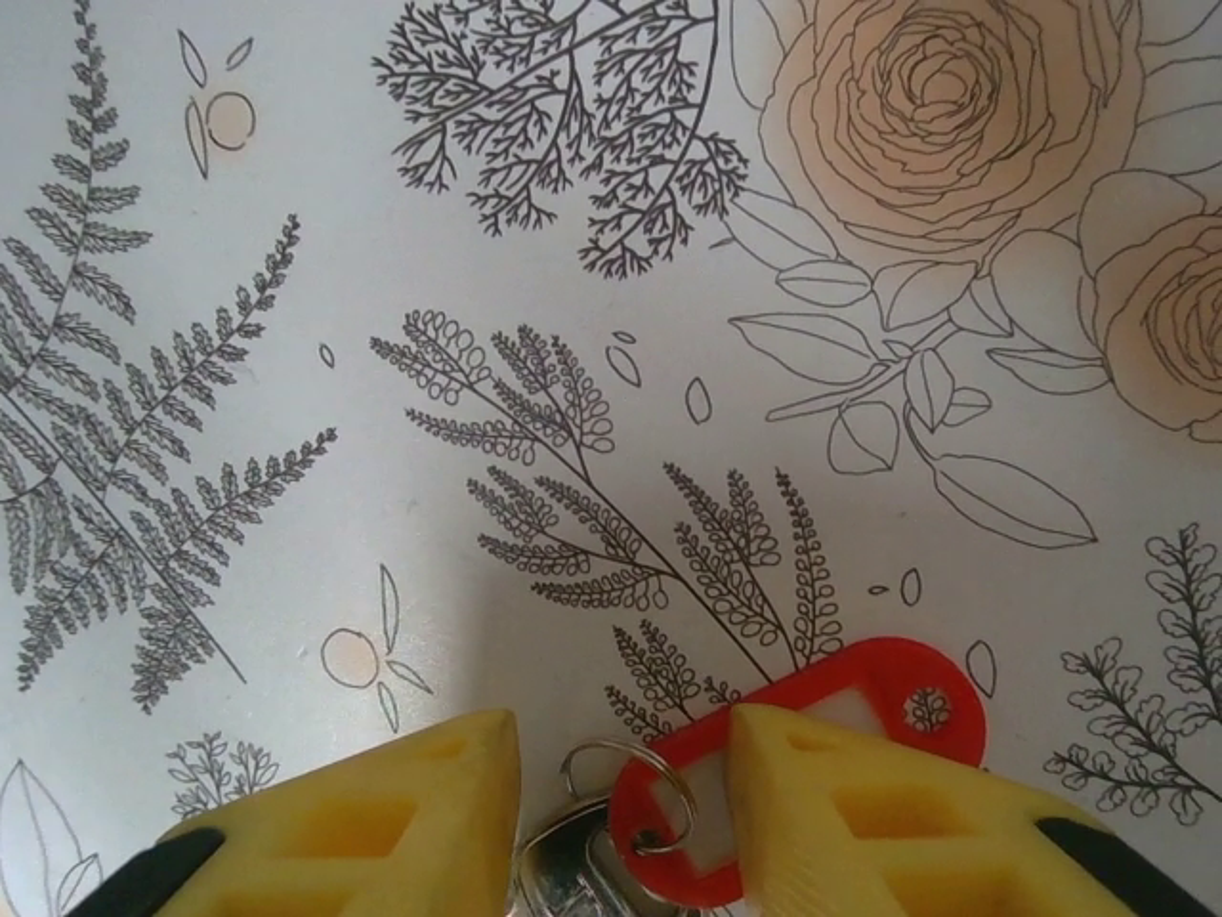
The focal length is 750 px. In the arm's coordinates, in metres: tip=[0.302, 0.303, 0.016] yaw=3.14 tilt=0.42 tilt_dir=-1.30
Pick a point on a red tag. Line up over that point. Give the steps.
Red tag: at (898, 692)
Where the gripper would land: (628, 730)
Gap right in the image ≈ 0.034 m
Gap up in the image ≈ 0.006 m
Image right, in the arm's axes = (cos(yaw), sin(yaw)) = (cos(3.14), sin(3.14)) = (-1.000, 0.002)
Image up, in the arm's axes = (-sin(yaw), cos(yaw)) = (-0.002, -1.000)
Move = gap right * image right + gap up * image up = 0.034 * (-1.000, 0.002) + 0.006 * (-0.002, -1.000) = (-0.034, -0.006) m
Goal = tip + move = (0.302, 0.303) + (-0.034, -0.006) = (0.268, 0.297) m
Length of the move = sqrt((-0.034)^2 + (-0.006)^2) = 0.035 m
Already lined up (within 0.02 m)? 0.035 >= 0.02, so no
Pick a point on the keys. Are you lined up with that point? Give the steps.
Keys: at (583, 875)
Where the gripper would land: (628, 730)
Gap right in the image ≈ -0.006 m
Gap up in the image ≈ -0.020 m
Image right, in the arm's axes = (cos(yaw), sin(yaw)) = (cos(3.14), sin(3.14)) = (-1.000, 0.002)
Image up, in the arm's axes = (-sin(yaw), cos(yaw)) = (-0.002, -1.000)
Move = gap right * image right + gap up * image up = -0.006 * (-1.000, 0.002) + (-0.020) * (-0.002, -1.000) = (0.006, 0.020) m
Goal = tip + move = (0.302, 0.303) + (0.006, 0.020) = (0.308, 0.323) m
Length of the move = sqrt(0.006^2 + 0.020^2) = 0.021 m
Lined up (within 0.02 m)? 0.021 >= 0.02, so no
